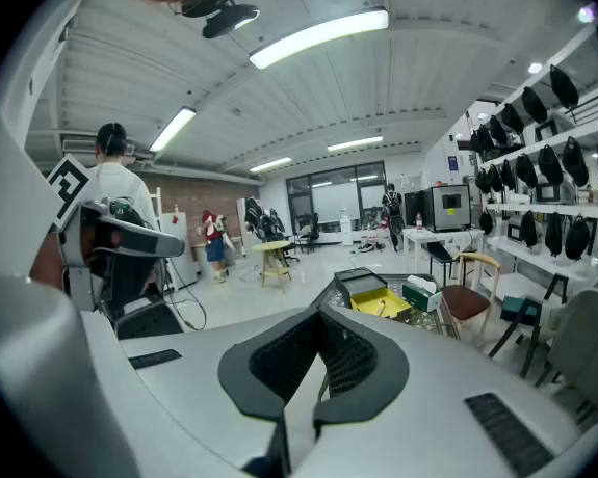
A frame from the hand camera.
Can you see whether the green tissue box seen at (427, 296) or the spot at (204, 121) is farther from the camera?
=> The spot at (204, 121)
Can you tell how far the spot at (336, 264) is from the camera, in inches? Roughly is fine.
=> 124 inches
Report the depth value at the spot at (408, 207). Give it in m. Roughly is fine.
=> 1.81 meters
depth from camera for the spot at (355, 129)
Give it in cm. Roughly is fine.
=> 252 centimeters
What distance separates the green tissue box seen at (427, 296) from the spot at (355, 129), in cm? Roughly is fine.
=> 317 centimeters
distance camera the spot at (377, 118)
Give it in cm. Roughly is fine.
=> 229 centimeters
